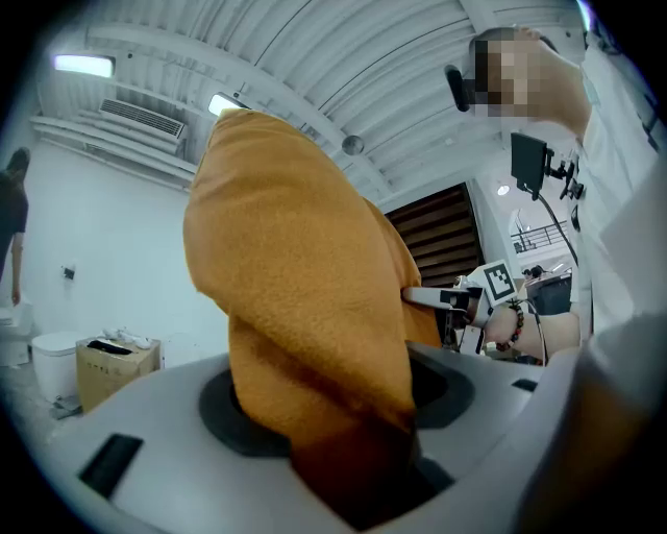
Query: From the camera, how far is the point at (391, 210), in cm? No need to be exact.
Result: Roughly 220 cm
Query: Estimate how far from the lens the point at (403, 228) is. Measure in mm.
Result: Roughly 2458 mm
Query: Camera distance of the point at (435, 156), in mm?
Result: Roughly 1522 mm
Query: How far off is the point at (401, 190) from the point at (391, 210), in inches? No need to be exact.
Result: Roughly 14 in
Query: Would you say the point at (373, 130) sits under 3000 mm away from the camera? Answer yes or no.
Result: Yes
